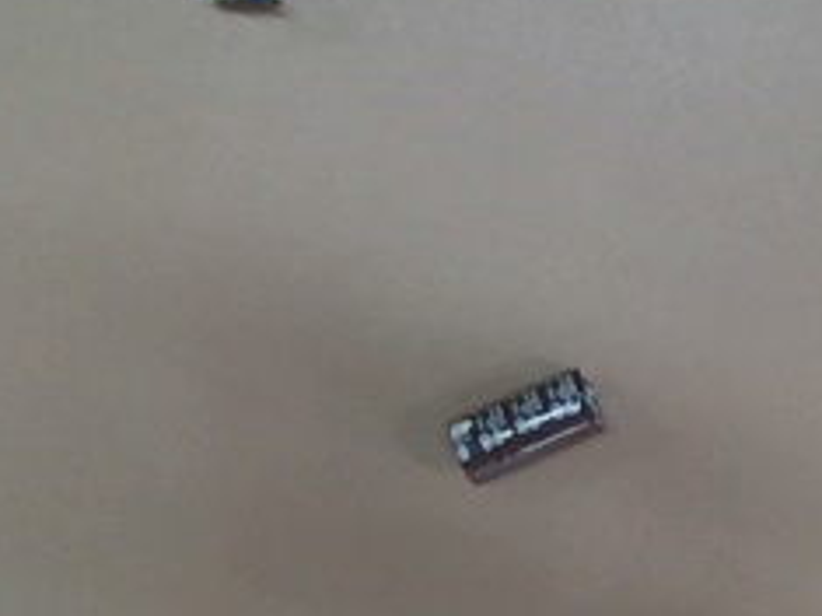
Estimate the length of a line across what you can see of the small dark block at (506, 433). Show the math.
Actual span ≈ 6.3 cm
Endpoints: (455, 457), (592, 396)
Apparent span = √((592 - 455)² + (457 - 396)²) = 150 px
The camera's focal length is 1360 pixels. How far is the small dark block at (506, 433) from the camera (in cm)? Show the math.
Distance = focal length · actual span / apparent span = 1360 · 6.3 / 150 = 57.1 cm
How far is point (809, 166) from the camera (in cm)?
56.6
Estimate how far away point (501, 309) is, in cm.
58.5
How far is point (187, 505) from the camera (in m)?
0.609
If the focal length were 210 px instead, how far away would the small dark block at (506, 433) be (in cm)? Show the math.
Distance = focal length · actual span / apparent span = 210 · 6.3 / 150 = 8.8 cm
